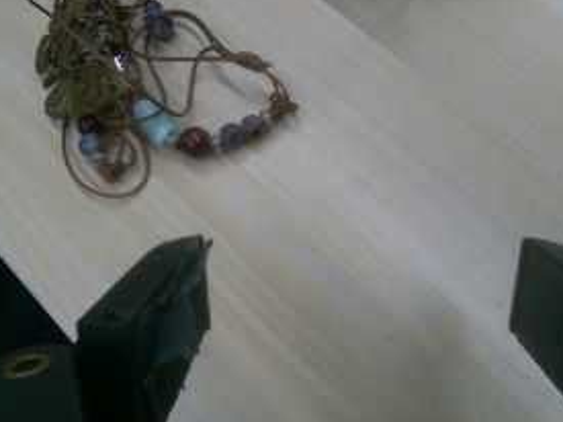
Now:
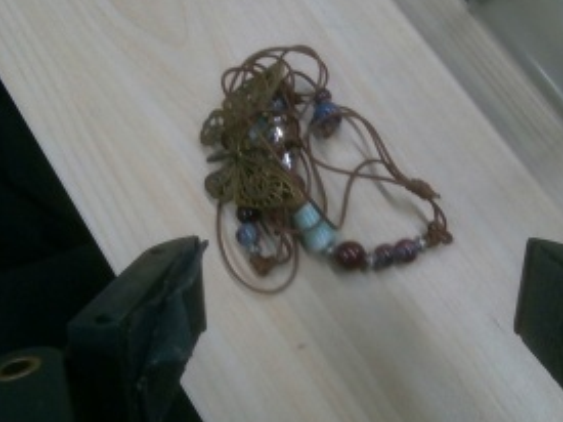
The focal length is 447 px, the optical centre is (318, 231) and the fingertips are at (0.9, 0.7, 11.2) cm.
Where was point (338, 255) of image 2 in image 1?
[182, 142]
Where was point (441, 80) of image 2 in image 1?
out of view
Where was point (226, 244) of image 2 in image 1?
[73, 161]
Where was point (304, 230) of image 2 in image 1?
[141, 123]
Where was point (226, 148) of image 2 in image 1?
[56, 67]
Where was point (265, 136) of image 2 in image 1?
[86, 40]
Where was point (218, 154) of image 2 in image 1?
[50, 75]
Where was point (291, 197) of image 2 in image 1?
[116, 89]
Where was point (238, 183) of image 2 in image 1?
[70, 94]
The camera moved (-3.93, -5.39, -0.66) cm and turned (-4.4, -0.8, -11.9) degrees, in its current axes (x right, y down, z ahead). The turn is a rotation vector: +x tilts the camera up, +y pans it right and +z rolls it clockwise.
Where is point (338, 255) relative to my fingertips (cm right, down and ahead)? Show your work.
Match in image 1: (182, 142)
Lens distortion: small
Corrected for the turn = (182, 142) rotated by (4.4, 0.8, 11.9) degrees = (211, 80)
Parallax in y = 80 - 255 = -175 px
Pixels from centre = 80 - 231 = -151 px
Depth = (focal length · move down - pixels from centre · move ahead) / parallax = (447 · (-5.39) - (-151) · (-0.66)) / (-175) = (-2409.33 - 99.66) / (-175) = -2508.99 / (-175) = 14.3 cm
Right of the camera = (x - centre x) · depth / focal length = (338 - 318) · 14.3 / 447 = 0.6 cm
Down from the camera = (y - centre y) · depth / focal length = (255 - 231) · 14.3 / 447 = 0.8 cm
From the fingertips = (right, down, depth) - fingertips = (0.6, 0.8, 14.3) - (0.9, 0.7, 11.2) = (-0.3, 0.1, 3.1) cm
Would the fingertips close on that exact spot? no
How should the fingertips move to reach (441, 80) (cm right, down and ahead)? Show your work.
Match in image 1: out of view, so can't triangulate
Depth by eye ≈ 16.3 cm
Right of the camera = (x - centre x) · depth / focal length = (441 - 318) · 16.3 / 447 = 4.5 cm
Down from the camera = (y - centre y) · depth / focal length = (80 - 231) · 16.3 / 447 = -5.5 cm
From the fingertips = (right, down, depth) - fingertips = (4.5, -5.5, 16.3) - (0.9, 0.7, 11.2) = (3.6, -6.2, 5.1) cm
Would the fingertips close on that exact spot? no
